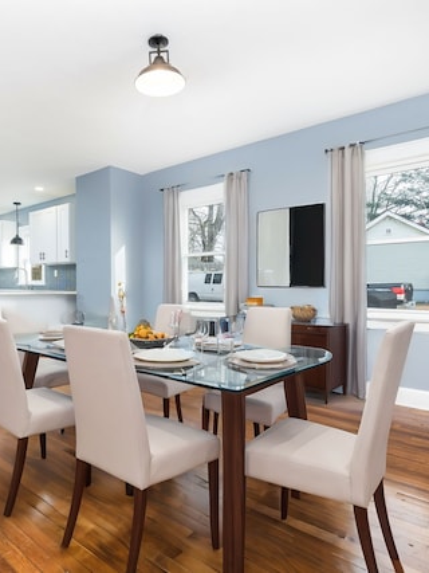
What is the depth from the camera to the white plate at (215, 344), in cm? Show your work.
Edges: (194, 343), (241, 345)
True size parallel to the image plane ≈ 25.4 cm
Apparent size = sqrt((241 - 194)^2 + (345 - 343)^2) = 47 px
Focal length ≈ 390 px
Distance = focal length * true size / apparent size = 390 * 25.4 / 47 = 210.8 cm
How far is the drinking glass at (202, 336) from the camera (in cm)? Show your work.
Edges: (204, 318), (199, 350)
True size parallel to the image plane ≈ 17.7 cm
Apparent size = sqrt((204 - 199)^2 + (350 - 318)^2) = 32 px
Distance = focal length * true size / apparent size = 390 * 17.7 / 32 = 215.7 cm
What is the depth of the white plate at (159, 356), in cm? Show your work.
Edges: (133, 354), (194, 354)
True size parallel to the image plane ≈ 28.2 cm
Apparent size = 194 - 133 = 61 px
Distance = focal length * true size / apparent size = 390 * 28.2 / 61 = 180.3 cm
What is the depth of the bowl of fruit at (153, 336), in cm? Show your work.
Edges: (136, 325), (163, 346)
True size parallel to the image plane ≈ 18.9 cm
Apparent size = sqrt((163 - 136)^2 + (346 - 325)^2) = 34 px
Distance = focal length * true size / apparent size = 390 * 18.9 / 34 = 216.8 cm
